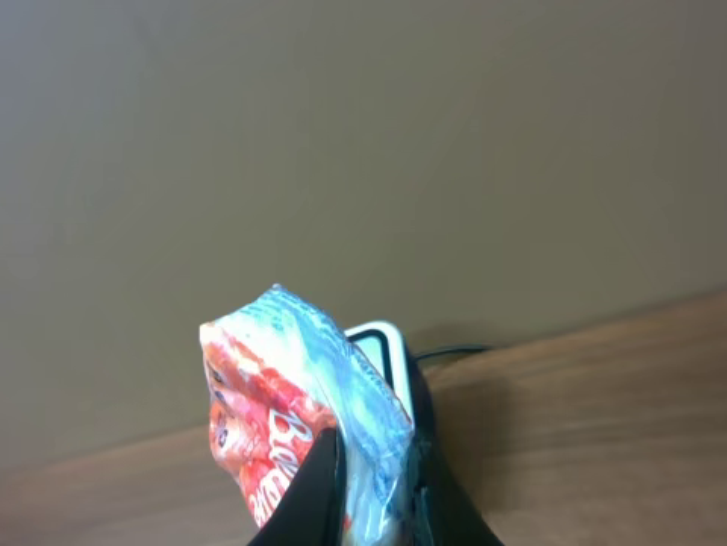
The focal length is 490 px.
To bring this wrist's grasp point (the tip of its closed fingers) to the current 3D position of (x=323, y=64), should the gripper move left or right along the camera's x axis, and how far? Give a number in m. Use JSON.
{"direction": "left", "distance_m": 0.027}

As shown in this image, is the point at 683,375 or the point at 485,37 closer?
the point at 485,37

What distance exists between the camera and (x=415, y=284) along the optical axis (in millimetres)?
374

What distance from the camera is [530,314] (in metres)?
0.371

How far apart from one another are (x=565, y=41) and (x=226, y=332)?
25.5 centimetres

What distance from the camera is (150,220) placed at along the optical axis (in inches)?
15.16

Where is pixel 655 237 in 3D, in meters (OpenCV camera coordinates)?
(0.195, -0.024, 0.320)

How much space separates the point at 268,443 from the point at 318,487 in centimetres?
4.0

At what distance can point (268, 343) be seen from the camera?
0.101 m

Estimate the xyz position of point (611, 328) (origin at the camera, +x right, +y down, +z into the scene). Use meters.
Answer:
(0.182, 0.041, 0.354)

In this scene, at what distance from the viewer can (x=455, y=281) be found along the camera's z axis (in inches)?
14.44

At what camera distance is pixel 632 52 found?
26.3 centimetres

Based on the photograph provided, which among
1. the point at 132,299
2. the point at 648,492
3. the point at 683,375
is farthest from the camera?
the point at 132,299

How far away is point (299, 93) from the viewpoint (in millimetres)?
310

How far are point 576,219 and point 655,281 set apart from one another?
78 mm

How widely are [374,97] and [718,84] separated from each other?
0.637 ft

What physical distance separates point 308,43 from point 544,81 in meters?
0.140

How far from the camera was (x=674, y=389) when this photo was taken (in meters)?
0.292

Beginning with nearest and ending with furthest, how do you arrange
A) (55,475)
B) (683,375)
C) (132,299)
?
(683,375)
(132,299)
(55,475)

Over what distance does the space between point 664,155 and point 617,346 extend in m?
0.132

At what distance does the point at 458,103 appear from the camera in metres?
0.296

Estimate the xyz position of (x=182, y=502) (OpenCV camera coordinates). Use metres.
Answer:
(-0.157, 0.200, 0.431)

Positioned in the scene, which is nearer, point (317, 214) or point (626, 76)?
point (626, 76)

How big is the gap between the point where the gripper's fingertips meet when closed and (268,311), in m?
0.037

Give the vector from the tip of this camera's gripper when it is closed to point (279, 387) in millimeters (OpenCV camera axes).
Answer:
(-19, -12, 2)

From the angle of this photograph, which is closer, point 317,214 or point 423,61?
point 423,61

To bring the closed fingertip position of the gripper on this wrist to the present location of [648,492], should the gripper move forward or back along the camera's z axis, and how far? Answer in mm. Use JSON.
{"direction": "forward", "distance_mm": 159}
